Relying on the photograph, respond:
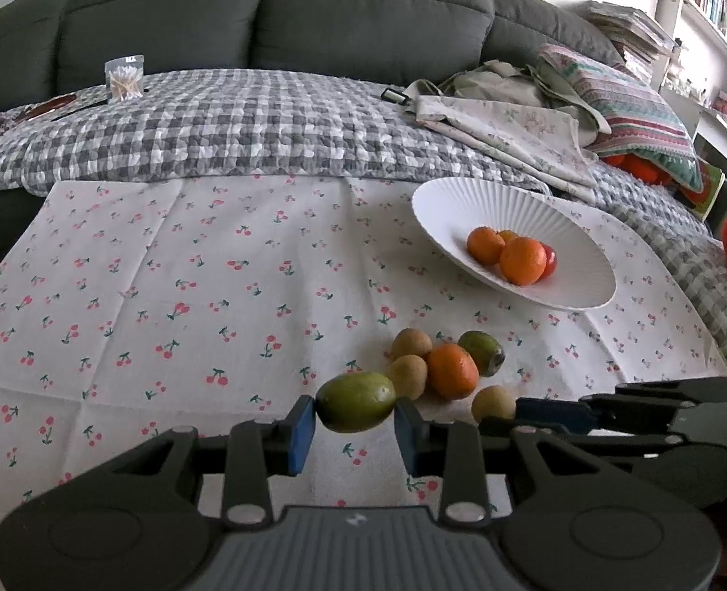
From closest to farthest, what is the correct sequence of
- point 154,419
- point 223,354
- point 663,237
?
point 154,419
point 223,354
point 663,237

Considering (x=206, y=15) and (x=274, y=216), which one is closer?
(x=274, y=216)

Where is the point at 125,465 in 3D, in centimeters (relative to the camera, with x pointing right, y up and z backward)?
(-5.5, -3.9, -6.7)

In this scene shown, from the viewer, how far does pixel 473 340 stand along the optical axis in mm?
242

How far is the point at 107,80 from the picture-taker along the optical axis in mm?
438

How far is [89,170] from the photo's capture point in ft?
1.167

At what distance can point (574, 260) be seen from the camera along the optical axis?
347mm

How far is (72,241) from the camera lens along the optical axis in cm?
28.8

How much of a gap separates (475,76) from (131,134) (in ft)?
2.339

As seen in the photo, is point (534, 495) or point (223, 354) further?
point (223, 354)

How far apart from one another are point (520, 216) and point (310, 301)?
0.269 meters

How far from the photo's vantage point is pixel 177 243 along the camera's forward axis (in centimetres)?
30.6

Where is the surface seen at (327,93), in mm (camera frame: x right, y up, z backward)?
(-60, 351, -577)

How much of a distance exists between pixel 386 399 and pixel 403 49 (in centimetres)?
90.0

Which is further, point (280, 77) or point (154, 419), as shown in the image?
point (280, 77)

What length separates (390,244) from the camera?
344 millimetres

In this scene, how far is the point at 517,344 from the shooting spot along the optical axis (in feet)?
0.898

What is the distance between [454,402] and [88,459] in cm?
22.6

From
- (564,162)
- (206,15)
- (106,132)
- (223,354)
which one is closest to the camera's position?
(223,354)

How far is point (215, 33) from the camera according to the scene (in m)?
0.702

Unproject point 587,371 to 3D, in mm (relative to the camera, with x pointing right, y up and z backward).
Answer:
(184, -59, -260)

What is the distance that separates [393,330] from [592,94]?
0.718 meters

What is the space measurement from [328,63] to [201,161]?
0.566 metres
